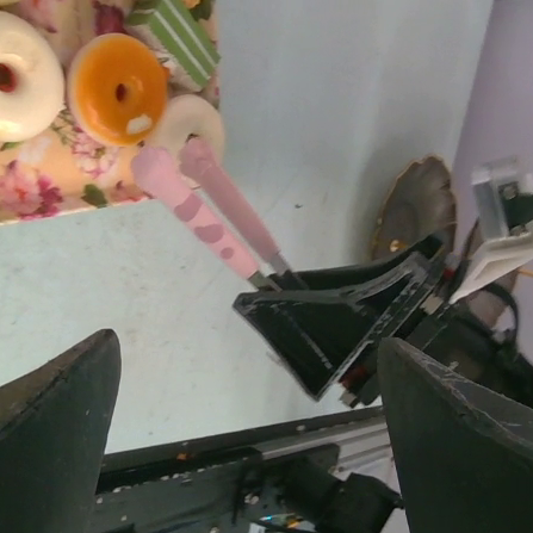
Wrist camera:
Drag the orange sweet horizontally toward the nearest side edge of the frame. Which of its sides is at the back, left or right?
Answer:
Right.
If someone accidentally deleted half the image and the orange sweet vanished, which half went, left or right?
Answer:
Left.
